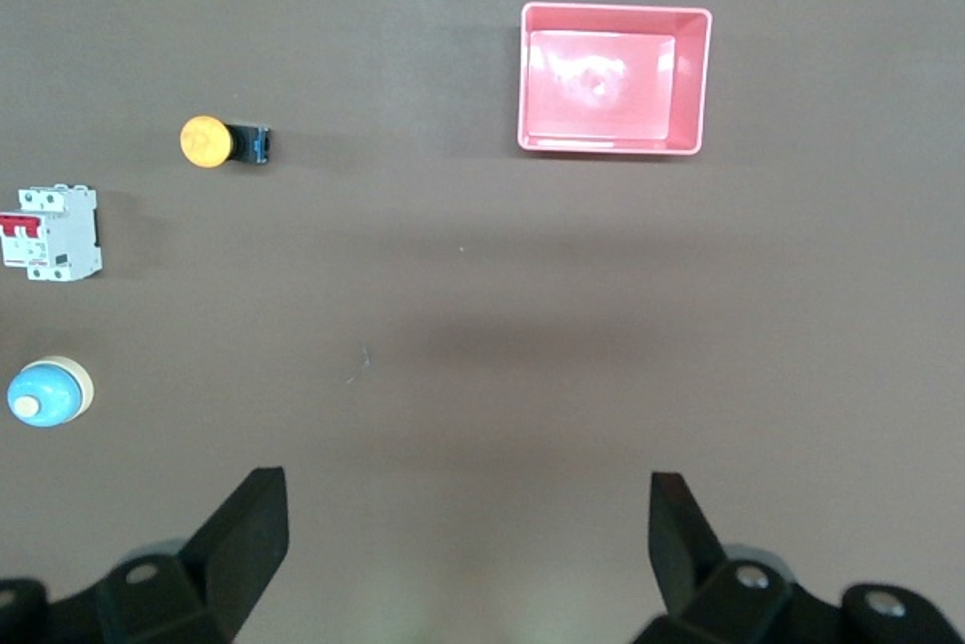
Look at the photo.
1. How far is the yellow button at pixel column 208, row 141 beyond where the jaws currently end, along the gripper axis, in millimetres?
Still 322 mm.
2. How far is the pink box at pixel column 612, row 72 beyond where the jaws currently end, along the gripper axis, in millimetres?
Still 398 mm.
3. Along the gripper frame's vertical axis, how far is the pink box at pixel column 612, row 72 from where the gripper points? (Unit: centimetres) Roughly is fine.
The gripper's vertical error to the pink box at pixel column 612, row 72, expressed in its own frame, is 18 cm up.
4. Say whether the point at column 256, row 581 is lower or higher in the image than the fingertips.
The point at column 256, row 581 is lower in the image.
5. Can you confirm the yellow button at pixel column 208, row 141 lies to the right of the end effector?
No.
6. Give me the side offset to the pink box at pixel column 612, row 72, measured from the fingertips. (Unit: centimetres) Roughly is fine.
About 10 cm to the right.
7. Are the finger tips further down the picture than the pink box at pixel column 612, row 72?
Yes.
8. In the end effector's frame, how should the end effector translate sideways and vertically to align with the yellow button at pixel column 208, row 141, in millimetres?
You'd move 220 mm to the left and 116 mm up.
